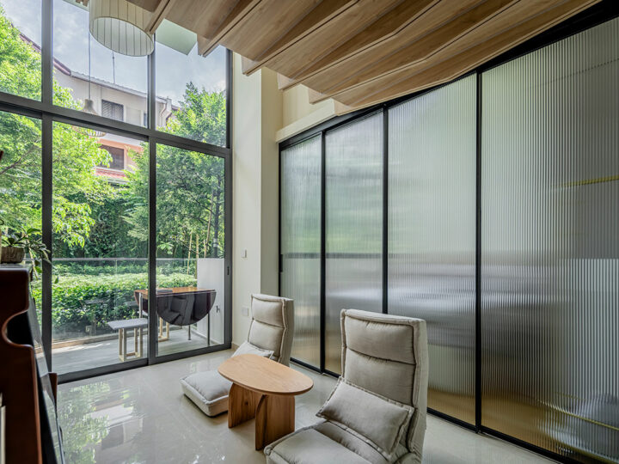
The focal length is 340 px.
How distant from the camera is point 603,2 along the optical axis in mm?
2112

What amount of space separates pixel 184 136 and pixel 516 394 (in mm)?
4419

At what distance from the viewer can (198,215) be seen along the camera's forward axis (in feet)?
15.0

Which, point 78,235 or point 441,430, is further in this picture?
point 78,235

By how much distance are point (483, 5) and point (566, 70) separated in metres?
0.85

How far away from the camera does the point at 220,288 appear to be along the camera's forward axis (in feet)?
15.6

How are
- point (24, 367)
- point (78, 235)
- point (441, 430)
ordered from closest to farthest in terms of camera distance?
1. point (24, 367)
2. point (441, 430)
3. point (78, 235)

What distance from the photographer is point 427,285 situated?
9.72ft

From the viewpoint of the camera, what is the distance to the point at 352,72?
2.59 m

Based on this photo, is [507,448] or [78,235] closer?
[507,448]

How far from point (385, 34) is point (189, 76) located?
3.36 metres

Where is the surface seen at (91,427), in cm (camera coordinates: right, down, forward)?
(-171, 154, 264)

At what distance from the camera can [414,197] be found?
10.2 ft

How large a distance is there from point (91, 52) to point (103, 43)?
1.32 meters

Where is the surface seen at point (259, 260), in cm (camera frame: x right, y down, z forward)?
(-65, 37, 439)

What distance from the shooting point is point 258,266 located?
4.40 m

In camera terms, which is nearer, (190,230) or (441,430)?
(441,430)

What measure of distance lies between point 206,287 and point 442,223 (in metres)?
3.14

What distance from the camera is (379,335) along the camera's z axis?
2207 millimetres

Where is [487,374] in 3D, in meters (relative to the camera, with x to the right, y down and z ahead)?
(1.33, 1.07, 2.60)

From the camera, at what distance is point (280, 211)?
182 inches

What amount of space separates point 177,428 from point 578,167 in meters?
3.41

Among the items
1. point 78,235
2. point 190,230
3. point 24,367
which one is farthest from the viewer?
point 190,230
